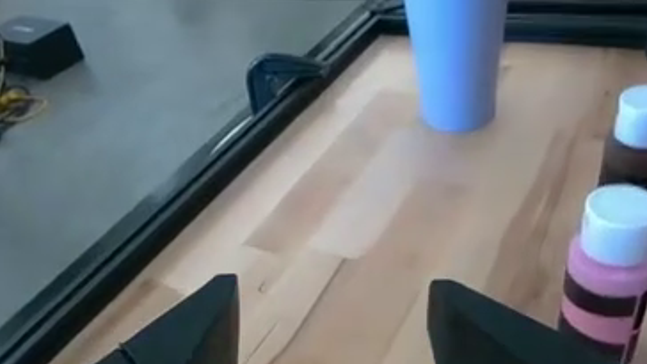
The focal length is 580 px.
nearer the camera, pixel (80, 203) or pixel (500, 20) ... Pixel (500, 20).
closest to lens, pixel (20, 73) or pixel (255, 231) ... Pixel (255, 231).
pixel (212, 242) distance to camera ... 41 cm.
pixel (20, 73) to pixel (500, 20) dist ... 308 cm.
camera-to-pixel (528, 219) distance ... 38 cm.
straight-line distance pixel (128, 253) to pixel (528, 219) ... 27 cm.
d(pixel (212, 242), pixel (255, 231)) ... 3 cm.
